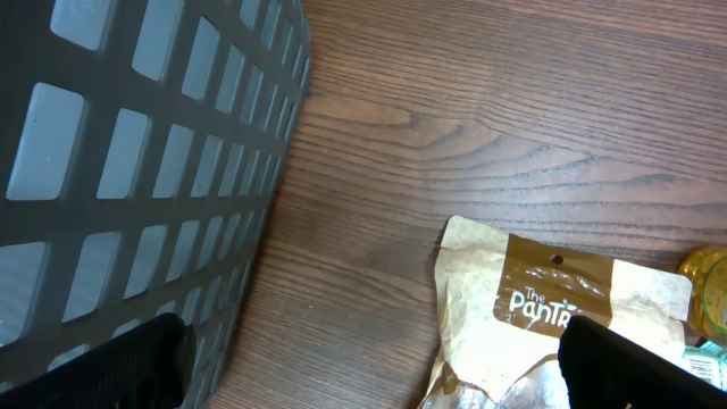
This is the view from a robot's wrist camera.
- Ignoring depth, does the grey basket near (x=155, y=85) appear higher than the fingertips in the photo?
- Yes
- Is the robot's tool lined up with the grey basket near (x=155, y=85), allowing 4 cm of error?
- No
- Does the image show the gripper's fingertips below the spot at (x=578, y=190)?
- Yes
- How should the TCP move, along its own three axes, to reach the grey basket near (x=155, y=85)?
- Left 6.3 cm, up 5.6 cm and forward 4.6 cm
